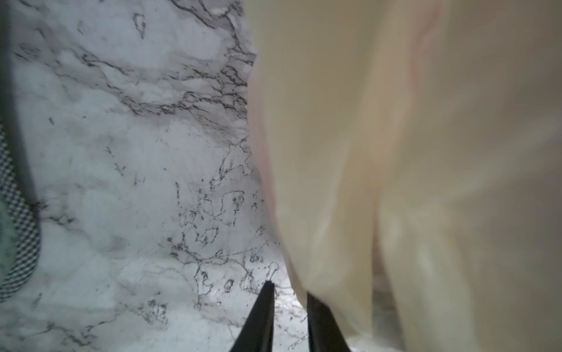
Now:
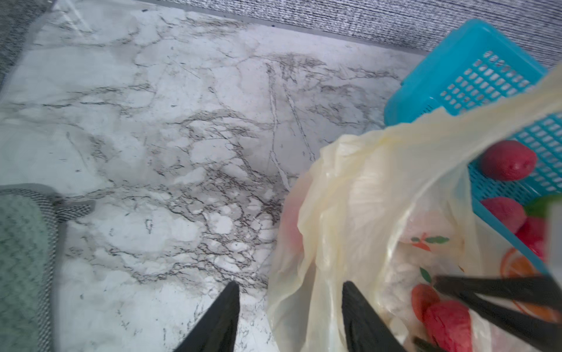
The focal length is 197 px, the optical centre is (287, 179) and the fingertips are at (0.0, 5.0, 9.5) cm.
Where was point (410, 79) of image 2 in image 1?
out of view
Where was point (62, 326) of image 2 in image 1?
[31, 156]
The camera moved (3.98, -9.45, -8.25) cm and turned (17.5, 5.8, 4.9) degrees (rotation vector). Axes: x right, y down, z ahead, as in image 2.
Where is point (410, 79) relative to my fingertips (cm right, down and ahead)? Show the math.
Match in image 1: out of view, so can't triangulate
Estimated depth ≈ 22.4 cm
Right of the camera ≈ 14.0 cm
Down from the camera ≈ -10.6 cm
Offset = (right, down, depth) − fingertips = (14.0, -10.6, 22.4) − (0.0, 5.0, 9.5) = (14.0, -15.6, 12.9) cm
Between the fingers? no
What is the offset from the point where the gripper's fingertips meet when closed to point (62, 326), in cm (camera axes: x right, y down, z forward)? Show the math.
Match in image 1: (31, 156)
Lens distortion: small
Without the rotation = (31, 156) rotated by (-17.5, -5.8, -4.9) degrees = (-39, 245)
Parallax in x = -39 − 62 = -101 px
Pixels from centre = -39 − 287 = -326 px
Depth = (focal length × move right − pixels from centre × move ahead) / parallax = (197 × 3.98 − (-326) × (-8.25)) / (-101) = (784.06 − 2689.5) / (-101) = -1905.44 / (-101) = 18.9 cm
Right of the camera ≈ -21.7 cm
Down from the camera ≈ 13.2 cm
Offset = (right, down, depth) − fingertips = (-21.7, 13.2, 18.9) − (0.0, 5.0, 9.5) = (-21.7, 8.2, 9.4) cm
Between the fingers? no
